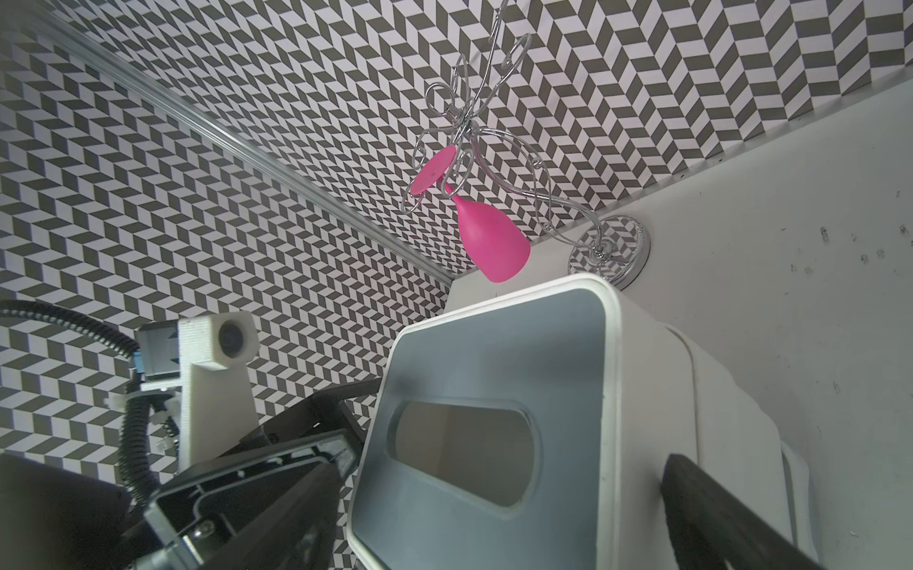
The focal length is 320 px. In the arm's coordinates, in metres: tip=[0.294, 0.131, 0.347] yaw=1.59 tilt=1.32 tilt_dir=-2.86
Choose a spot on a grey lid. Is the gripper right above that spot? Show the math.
Grey lid: pixel (518, 357)
Where the gripper would land: (525, 490)
Gap right in the picture ≈ 0.006 m, after correcting for the viewing angle (in raw pixels, the point is left of the landing spot)
Gap up in the picture ≈ 0.042 m
Picture right, in the arm's axes = (cos(yaw), sin(yaw)) = (cos(1.59), sin(1.59)) = (-0.019, 1.000)
Picture up, in the arm's axes = (-sin(yaw), cos(yaw)) = (-1.000, -0.019)
Move = gap right × picture right + gap up × picture up = 0.006 × (-0.019, 1.000) + 0.042 × (-1.000, -0.019) = (-0.042, 0.005) m
Target = tip + move = (0.294, 0.131) + (-0.042, 0.005) = (0.252, 0.136) m
Length of the move = √((-0.042)² + 0.005²) = 0.042 m
Lined up (within 0.02 m)? 0.042 ≥ 0.02, so no
